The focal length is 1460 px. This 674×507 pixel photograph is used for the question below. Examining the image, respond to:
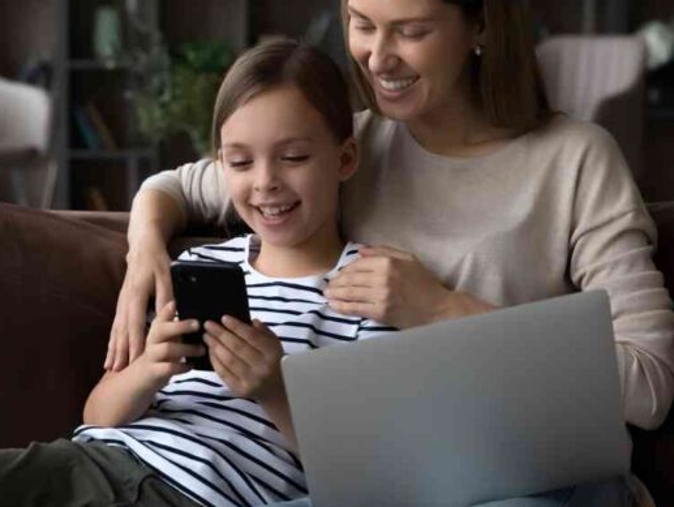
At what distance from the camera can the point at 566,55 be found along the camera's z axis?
5807mm

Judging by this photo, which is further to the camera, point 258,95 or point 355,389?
point 258,95

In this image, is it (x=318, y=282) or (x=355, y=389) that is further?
(x=318, y=282)

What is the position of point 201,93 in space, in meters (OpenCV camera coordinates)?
(-0.41, -0.48, 4.40)

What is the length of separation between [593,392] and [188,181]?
0.82m

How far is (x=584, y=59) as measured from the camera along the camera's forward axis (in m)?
5.77

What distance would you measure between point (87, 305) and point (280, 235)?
0.89 feet

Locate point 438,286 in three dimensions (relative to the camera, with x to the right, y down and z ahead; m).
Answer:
(0.12, 0.04, 1.67)

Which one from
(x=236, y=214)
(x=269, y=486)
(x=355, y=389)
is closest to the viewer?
(x=355, y=389)

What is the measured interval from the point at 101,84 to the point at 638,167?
8.24 feet

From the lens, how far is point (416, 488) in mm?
1426

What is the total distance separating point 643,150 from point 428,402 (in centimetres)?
464

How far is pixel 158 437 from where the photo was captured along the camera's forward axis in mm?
1658

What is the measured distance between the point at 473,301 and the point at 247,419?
29 cm

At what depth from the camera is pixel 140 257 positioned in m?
1.80

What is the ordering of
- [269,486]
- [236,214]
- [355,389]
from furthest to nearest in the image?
[236,214]
[269,486]
[355,389]

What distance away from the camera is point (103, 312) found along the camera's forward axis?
1.84m

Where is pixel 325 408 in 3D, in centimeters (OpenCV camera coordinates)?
(-1, 14, 135)

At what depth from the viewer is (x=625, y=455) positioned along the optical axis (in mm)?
1437

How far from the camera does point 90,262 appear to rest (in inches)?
73.7

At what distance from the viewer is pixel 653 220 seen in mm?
1828

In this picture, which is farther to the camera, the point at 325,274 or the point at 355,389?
the point at 325,274

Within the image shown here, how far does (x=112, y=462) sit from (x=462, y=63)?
65 cm
